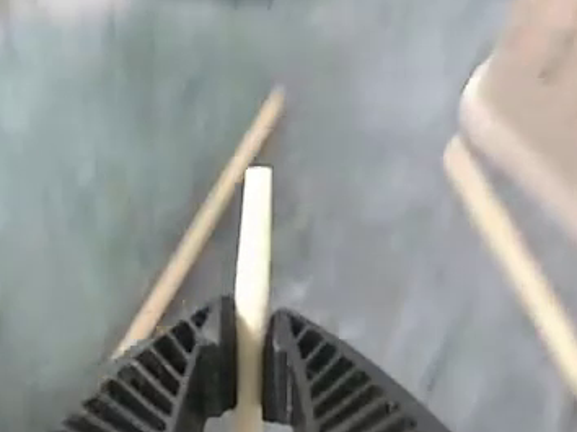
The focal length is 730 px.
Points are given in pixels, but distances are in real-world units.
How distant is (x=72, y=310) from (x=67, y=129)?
2.68 inches

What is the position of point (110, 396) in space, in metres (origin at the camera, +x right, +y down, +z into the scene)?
(-0.024, 0.025, 0.101)

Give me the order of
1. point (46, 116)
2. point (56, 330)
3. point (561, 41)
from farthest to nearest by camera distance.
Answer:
point (46, 116) → point (56, 330) → point (561, 41)

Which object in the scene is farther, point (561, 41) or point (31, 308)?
point (31, 308)

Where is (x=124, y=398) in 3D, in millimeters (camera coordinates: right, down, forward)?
(-23, 25, 103)

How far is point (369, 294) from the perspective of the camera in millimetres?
244

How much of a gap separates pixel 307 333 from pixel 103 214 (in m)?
0.151

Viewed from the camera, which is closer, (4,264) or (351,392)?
(351,392)

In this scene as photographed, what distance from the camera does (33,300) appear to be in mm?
242

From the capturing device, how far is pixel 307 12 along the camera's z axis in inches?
11.48

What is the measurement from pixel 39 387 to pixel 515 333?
0.152m

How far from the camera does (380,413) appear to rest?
10.5cm

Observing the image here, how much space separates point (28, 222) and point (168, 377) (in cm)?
16.1

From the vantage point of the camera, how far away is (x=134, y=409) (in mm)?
102

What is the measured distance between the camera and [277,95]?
276 mm

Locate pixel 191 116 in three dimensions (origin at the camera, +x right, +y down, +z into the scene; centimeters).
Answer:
(-3.6, -3.7, 27.1)

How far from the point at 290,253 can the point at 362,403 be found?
0.142 meters

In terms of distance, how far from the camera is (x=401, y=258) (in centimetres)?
24.9

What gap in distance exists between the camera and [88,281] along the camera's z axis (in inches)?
9.64

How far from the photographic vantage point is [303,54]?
0.931 feet

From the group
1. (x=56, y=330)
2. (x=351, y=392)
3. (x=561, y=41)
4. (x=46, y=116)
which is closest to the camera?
(x=351, y=392)

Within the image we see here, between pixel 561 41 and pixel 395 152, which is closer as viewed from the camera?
pixel 561 41

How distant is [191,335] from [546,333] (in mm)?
157
